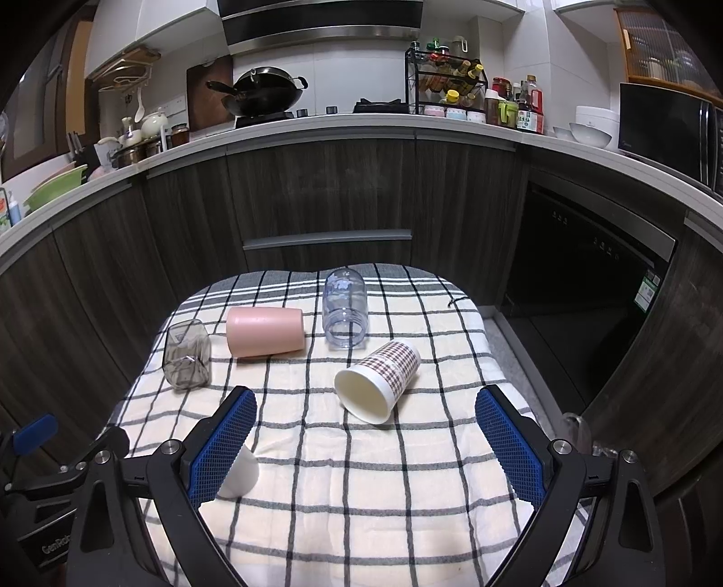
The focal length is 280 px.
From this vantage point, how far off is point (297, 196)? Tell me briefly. Roughly 800 millimeters.
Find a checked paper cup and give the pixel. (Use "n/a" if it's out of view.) (378, 379)
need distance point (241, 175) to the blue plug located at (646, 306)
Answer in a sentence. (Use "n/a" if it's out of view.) n/a
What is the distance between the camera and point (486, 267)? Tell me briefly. Roughly 985 millimeters.
